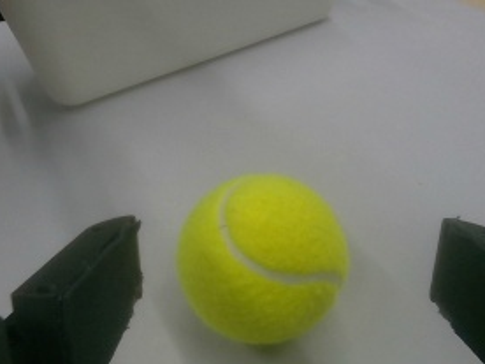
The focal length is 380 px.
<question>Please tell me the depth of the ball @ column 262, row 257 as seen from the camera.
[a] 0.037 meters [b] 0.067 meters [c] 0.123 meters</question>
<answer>c</answer>
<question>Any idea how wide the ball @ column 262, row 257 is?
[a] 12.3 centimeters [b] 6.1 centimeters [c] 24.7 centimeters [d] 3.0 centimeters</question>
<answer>b</answer>
